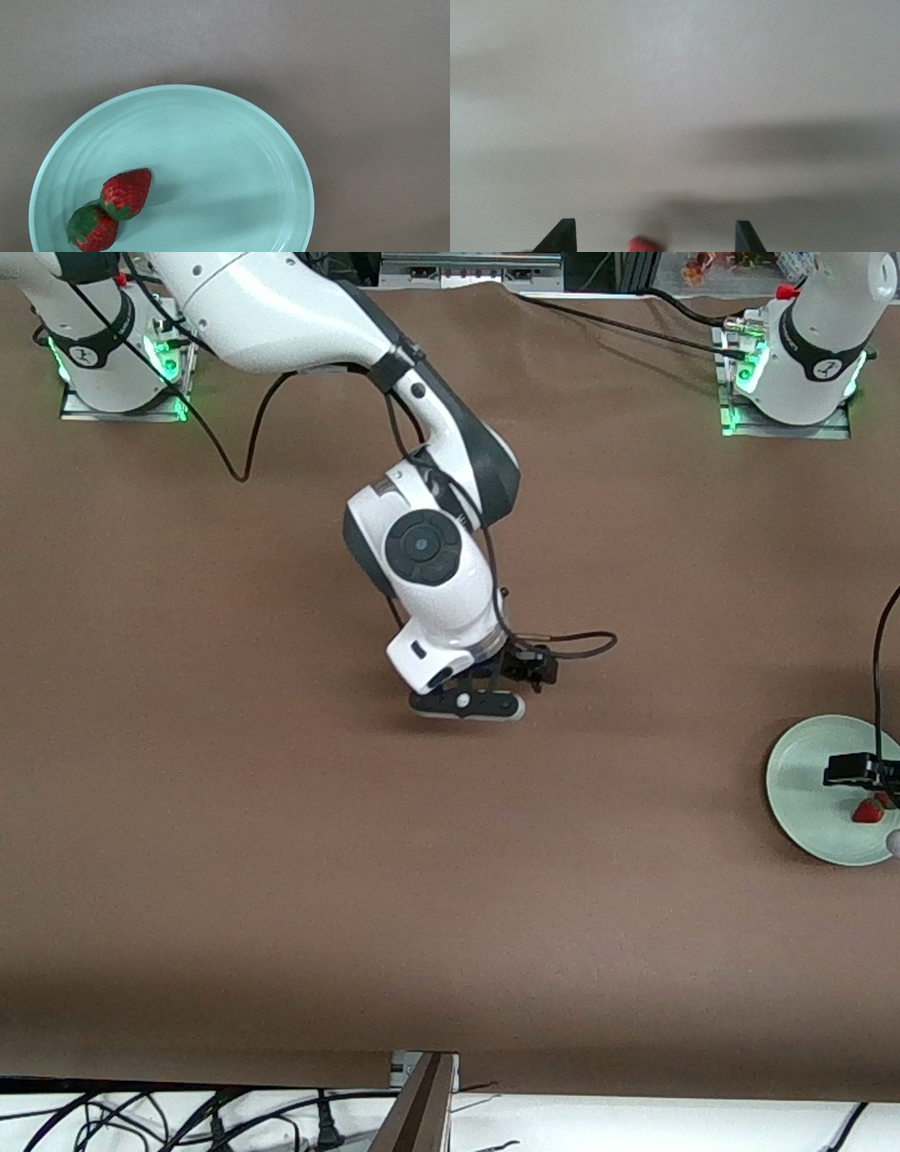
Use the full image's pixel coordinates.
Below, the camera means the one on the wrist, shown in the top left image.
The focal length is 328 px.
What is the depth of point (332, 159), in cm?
27.4
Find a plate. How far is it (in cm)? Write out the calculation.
Pixel: (250, 142)
Opposite edges: (28, 210), (314, 210)
Size in pixels = 314 − 28 = 286 px
Physical size ≈ 19.7 cm
Depth = focal length × physical size / size in pixels = 328 × 19.7 / 286 = 22.6 cm
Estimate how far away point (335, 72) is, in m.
0.258
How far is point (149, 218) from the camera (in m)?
0.247
